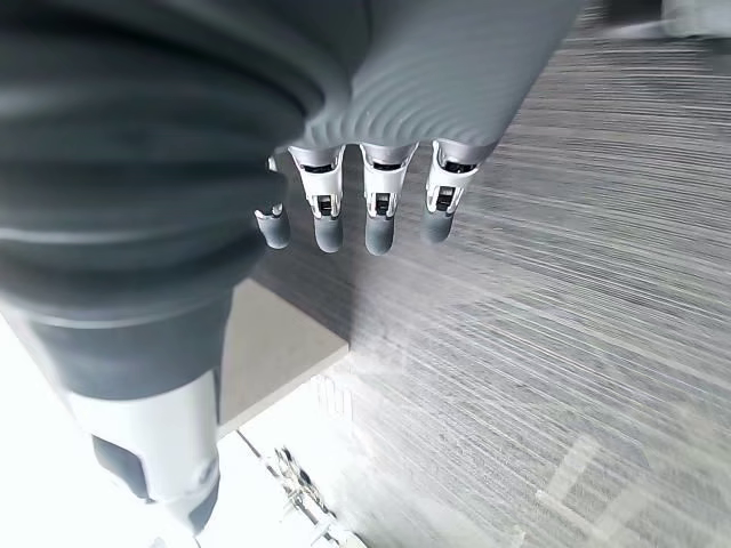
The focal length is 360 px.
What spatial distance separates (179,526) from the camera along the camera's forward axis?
81 mm

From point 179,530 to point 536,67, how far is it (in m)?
0.136

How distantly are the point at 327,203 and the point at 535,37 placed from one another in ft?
0.373

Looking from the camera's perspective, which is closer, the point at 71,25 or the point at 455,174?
the point at 71,25

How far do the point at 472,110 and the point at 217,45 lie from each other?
7.0 cm

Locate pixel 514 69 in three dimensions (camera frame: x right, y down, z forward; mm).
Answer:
(38, -50, 81)

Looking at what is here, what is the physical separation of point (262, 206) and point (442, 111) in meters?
0.056

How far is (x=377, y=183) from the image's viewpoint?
0.169 meters

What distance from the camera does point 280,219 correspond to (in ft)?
0.639

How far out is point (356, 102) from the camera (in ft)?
0.257

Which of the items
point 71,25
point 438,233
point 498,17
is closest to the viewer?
point 71,25

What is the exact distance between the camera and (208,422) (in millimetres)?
77

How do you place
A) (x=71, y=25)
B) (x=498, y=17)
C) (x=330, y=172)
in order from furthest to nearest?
(x=330, y=172) > (x=498, y=17) > (x=71, y=25)

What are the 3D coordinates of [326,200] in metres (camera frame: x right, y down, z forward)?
(-0.010, -0.045, 0.175)

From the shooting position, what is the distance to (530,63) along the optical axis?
8.2 centimetres

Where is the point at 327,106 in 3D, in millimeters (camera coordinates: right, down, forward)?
(-4, -34, 65)

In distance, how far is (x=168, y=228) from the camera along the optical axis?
1.92 inches

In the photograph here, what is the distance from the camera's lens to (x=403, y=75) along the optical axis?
7.2 centimetres

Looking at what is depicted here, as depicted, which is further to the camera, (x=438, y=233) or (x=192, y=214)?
(x=438, y=233)

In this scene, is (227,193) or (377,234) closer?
(227,193)

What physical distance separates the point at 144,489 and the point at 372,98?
92 millimetres

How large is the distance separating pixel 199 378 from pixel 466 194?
0.727 metres

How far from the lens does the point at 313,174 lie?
156mm
